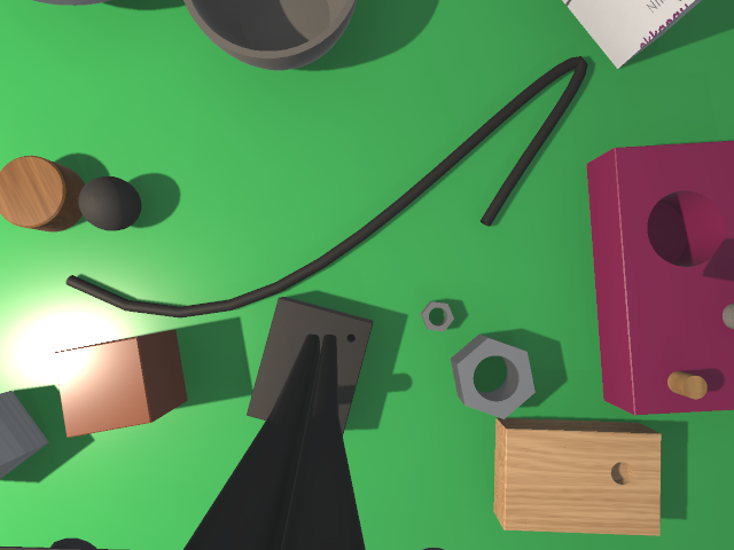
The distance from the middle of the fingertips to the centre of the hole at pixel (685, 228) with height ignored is 181 millimeters.
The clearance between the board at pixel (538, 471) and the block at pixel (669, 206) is 12 millimeters.
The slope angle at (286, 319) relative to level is 0°.
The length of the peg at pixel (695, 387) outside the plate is 11 millimeters.
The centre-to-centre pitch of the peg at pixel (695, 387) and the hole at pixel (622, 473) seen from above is 56 millimeters.
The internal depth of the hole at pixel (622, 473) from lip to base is 5 millimeters.
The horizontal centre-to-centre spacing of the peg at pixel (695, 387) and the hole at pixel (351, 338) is 170 millimeters.
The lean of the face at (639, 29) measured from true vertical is 0°.
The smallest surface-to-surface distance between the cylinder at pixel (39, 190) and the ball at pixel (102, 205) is 8 millimeters.
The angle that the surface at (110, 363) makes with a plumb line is 90°.
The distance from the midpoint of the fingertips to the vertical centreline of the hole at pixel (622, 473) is 167 millimeters.
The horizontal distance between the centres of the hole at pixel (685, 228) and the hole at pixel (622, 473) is 133 millimeters.
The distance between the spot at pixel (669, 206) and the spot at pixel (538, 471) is 169 millimeters.
